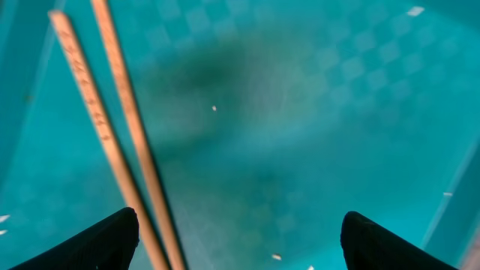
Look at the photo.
Operator: Quick check: fingertips to the chopsticks located at (113, 142), along the approach axis, how far, in centimeters? Round it. Format: JSON
Robot: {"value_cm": 6}
Operator: Verify: TCP axis passes within 3.8 centimeters of the chopsticks located at (113, 142). Format: JSON
Robot: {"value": false}
